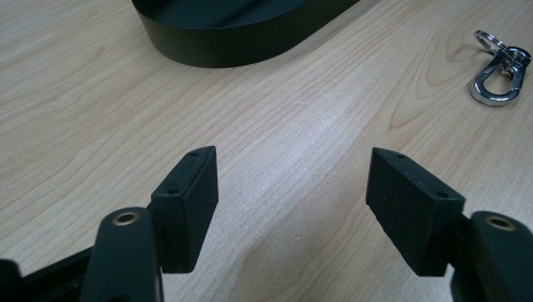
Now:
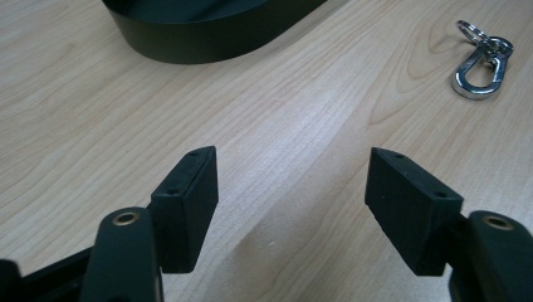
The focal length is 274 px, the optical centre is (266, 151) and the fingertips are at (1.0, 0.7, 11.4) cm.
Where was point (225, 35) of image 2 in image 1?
[250, 41]
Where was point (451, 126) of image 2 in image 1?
[471, 131]
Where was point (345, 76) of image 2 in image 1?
[365, 81]
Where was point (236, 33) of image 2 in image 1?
[261, 39]
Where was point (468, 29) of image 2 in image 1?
[486, 39]
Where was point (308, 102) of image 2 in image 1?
[330, 106]
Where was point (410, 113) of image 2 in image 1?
[429, 118]
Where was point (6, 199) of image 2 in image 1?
[44, 190]
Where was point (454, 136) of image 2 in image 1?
[473, 141]
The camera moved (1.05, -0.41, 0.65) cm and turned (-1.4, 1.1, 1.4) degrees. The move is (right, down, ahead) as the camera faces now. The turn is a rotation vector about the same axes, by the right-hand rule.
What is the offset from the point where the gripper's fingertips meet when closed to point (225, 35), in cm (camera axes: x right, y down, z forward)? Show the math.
In image 1: (250, 41)
Lens distortion: small
Corrected for the turn = (250, 41) rotated by (1.4, -1.1, -1.4) degrees = (242, 33)
Parallax in x = 242 − 225 = 17 px
Pixels from centre = 242 − 266 = -24 px
Depth = (focal length × move right − pixels from centre × move ahead) / parallax = (274 × 1.05 − (-24) × 0.65) / 17 = (287.7 − (-15.6)) / 17 = 303.3 / 17 = 17.8 cm
Right of the camera = (x − centre x) × depth / focal length = (225 − 266) × 17.8 / 274 = -2.7 cm
Down from the camera = (y − centre y) × depth / focal length = (35 − 151) × 17.8 / 274 = -7.5 cm
Offset = (right, down, depth) − fingertips = (-2.7, -7.5, 17.8) − (1.0, 0.7, 11.4) = (-3.7, -8.2, 6.4) cm
Would the fingertips close on that exact spot? no
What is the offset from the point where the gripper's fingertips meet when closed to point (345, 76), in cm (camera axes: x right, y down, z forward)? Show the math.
In image 1: (365, 81)
Lens distortion: small
Corrected for the turn = (365, 81) rotated by (1.4, -1.1, -1.4) degrees = (358, 72)
Parallax in x = 358 − 345 = 13 px
Pixels from centre = 358 − 266 = 92 px
Depth = (focal length × move right − pixels from centre × move ahead) / parallax = (274 × 1.05 − 92 × 0.65) / 13 = (287.7 − 59.8) / 13 = 227.9 / 13 = 17.5 cm
Right of the camera = (x − centre x) × depth / focal length = (345 − 266) × 17.5 / 274 = 5.0 cm
Down from the camera = (y − centre y) × depth / focal length = (76 − 151) × 17.5 / 274 = -4.8 cm
Offset = (right, down, depth) − fingertips = (5.0, -4.8, 17.5) − (1.0, 0.7, 11.4) = (4.0, -5.5, 6.1) cm
Would the fingertips close on that exact spot? no
